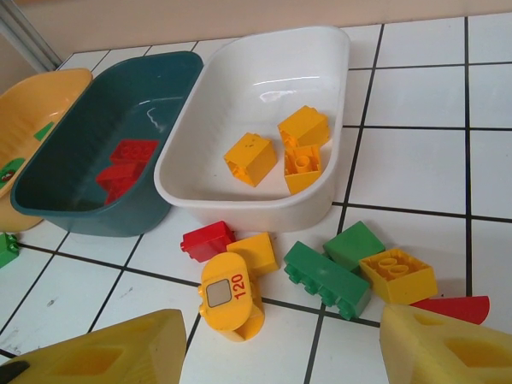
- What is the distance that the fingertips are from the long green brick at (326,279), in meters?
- 0.152 m
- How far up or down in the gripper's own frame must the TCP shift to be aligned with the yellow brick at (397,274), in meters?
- 0.068 m down
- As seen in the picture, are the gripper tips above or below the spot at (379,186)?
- below
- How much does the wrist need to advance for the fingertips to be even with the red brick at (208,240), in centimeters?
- 17.2 cm
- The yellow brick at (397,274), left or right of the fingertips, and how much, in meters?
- 0.079 m right
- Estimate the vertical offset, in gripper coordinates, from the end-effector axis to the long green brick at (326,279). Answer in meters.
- 0.084 m down
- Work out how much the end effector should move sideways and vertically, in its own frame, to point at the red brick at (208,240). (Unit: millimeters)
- 58 mm left; 85 mm down
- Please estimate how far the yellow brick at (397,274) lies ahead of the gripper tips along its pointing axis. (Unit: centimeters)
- 10.7 cm
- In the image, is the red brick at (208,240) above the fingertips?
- yes
